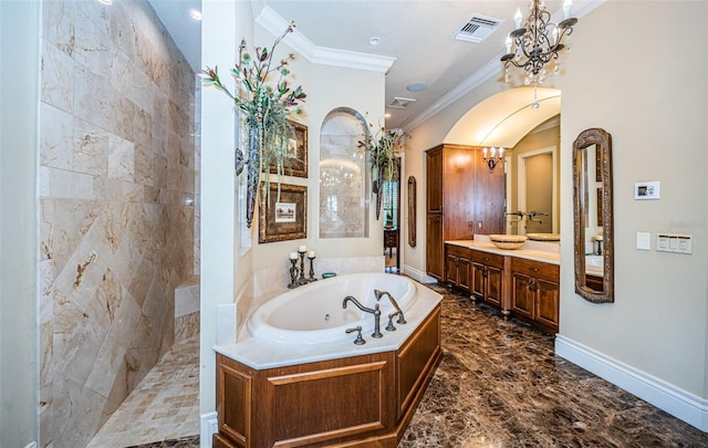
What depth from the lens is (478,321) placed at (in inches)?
144

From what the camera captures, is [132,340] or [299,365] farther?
[132,340]

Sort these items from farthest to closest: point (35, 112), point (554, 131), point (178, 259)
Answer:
1. point (554, 131)
2. point (178, 259)
3. point (35, 112)

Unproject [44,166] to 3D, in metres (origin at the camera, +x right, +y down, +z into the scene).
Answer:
(-1.55, -0.29, 1.50)

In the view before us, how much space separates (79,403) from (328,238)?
7.66 feet

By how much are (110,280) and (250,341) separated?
3.67ft

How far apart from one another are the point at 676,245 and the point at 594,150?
0.92 metres

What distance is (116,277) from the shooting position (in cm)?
208

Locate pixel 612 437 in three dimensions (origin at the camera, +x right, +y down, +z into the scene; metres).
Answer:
(1.53, 1.27, 1.76)

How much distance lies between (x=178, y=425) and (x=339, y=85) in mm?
3344

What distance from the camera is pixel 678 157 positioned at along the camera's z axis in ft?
6.29

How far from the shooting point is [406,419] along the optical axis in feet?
6.07

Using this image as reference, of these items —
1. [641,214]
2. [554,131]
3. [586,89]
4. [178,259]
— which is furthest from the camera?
[554,131]

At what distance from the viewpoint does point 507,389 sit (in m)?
2.24

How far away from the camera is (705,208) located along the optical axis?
1798 millimetres

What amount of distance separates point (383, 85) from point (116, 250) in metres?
3.10

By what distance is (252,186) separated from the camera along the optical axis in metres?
2.02

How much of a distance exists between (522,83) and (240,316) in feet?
11.8

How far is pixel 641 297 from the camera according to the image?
2154 millimetres

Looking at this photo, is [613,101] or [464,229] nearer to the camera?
[613,101]

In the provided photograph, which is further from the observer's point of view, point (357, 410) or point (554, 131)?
point (554, 131)

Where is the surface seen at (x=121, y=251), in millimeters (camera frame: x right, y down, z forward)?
(-1672, 199, 2135)

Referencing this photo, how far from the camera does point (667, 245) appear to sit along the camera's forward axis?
198 centimetres
